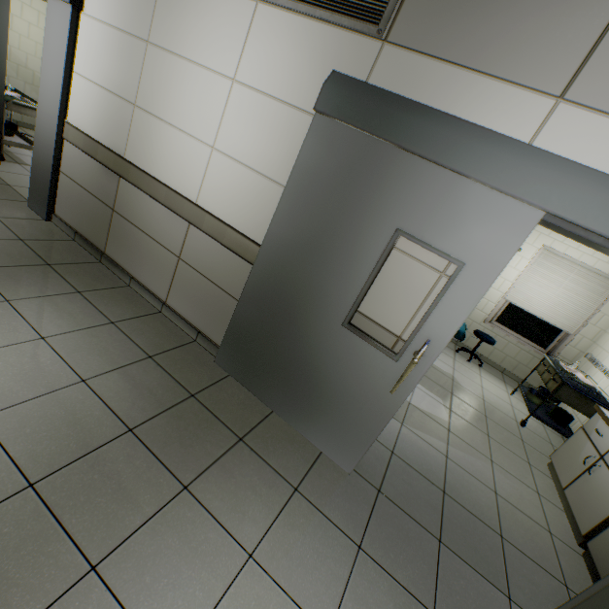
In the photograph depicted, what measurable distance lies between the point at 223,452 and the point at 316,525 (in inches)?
28.9

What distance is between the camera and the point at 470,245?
1739 mm

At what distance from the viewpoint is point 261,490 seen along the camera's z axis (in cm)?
196

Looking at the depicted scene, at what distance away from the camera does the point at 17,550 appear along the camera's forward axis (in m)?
1.29

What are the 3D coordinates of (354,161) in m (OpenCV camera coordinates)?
(0.31, -0.90, 1.95)

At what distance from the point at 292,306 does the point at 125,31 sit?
283 cm

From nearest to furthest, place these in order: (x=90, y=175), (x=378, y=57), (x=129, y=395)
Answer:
(x=378, y=57) < (x=129, y=395) < (x=90, y=175)

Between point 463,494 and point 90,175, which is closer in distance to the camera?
point 463,494

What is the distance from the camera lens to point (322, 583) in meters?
1.66

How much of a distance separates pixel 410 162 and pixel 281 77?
3.72 feet

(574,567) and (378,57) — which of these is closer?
(378,57)

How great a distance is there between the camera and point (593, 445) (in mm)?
3255

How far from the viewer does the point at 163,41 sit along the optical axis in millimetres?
2550

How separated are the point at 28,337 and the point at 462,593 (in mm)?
3321

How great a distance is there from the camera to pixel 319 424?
2.40m

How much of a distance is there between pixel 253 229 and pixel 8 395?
183 centimetres

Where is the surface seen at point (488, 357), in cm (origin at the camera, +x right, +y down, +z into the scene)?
(377, 110, 635)

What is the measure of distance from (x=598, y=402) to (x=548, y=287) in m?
2.51

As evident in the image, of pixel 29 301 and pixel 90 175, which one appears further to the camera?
pixel 90 175

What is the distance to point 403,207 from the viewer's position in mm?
1863

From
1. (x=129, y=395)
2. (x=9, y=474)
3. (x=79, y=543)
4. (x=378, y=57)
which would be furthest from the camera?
(x=129, y=395)

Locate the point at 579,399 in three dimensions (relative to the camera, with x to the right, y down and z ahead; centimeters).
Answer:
(363, 126, 408)

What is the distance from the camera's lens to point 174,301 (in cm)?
300
